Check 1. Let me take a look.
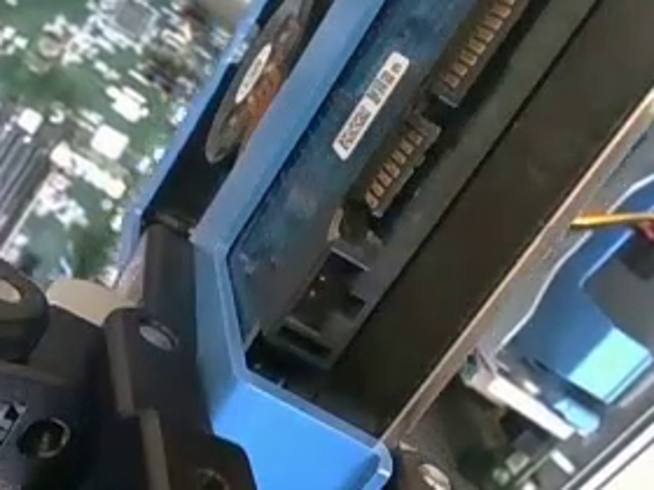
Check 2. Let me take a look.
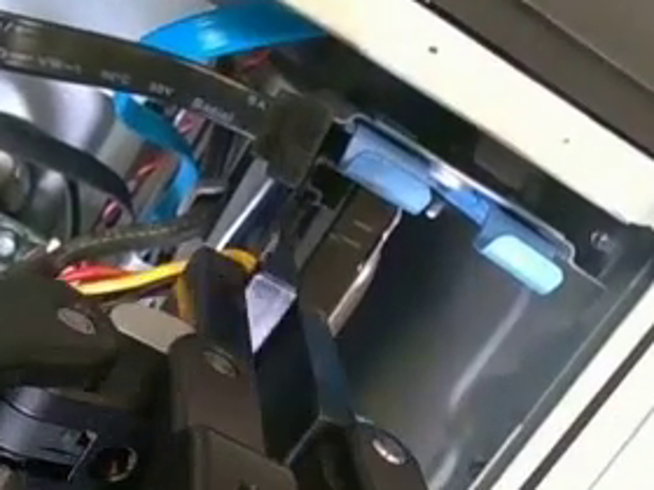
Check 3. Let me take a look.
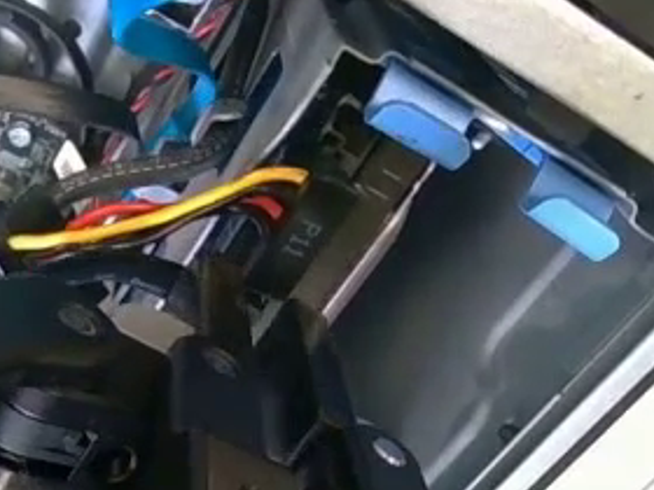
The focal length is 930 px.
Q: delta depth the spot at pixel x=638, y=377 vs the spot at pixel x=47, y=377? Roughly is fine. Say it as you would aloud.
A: sixty-four millimetres
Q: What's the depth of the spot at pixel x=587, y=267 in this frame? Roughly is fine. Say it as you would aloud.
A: one hundred eighty-nine millimetres
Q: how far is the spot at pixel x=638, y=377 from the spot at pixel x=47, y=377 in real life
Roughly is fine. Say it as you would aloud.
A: one hundred six millimetres
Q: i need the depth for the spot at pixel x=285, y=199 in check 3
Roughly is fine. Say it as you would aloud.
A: one hundred fifty-four millimetres
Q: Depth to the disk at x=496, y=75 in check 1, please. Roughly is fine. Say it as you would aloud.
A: one hundred twenty millimetres
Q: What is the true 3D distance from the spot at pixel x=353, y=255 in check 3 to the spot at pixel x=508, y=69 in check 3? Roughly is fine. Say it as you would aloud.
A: thirty-nine millimetres
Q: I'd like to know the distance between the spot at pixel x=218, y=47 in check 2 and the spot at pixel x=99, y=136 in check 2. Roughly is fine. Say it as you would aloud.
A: one hundred fifty-two millimetres
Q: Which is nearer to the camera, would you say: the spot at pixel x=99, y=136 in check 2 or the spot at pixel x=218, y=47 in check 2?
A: the spot at pixel x=218, y=47 in check 2
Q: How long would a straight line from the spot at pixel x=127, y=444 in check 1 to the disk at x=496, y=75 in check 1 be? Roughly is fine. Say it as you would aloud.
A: sixty-five millimetres
